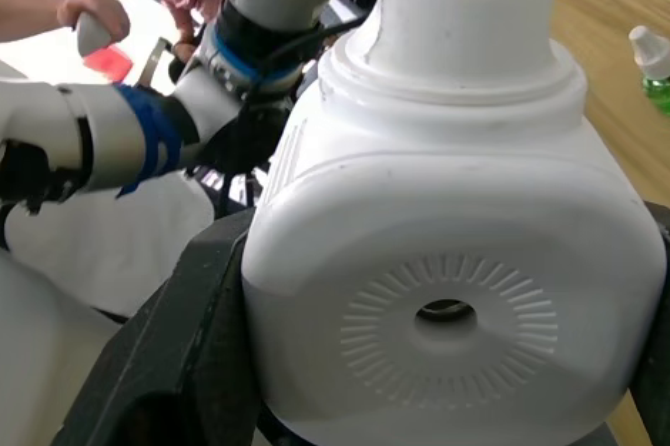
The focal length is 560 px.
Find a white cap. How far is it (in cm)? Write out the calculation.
Pixel: (657, 56)
Opposite edges: (639, 65), (665, 39)
Size in pixels = sqrt((665 - 639)**2 + (65 - 39)**2) = 37 px
True size ~ 2.5 cm
Depth = focal length * true size / size in pixels = 560 * 2.5 / 37 = 37.8 cm
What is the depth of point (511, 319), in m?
0.08
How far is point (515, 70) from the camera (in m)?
0.07
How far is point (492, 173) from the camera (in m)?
0.07
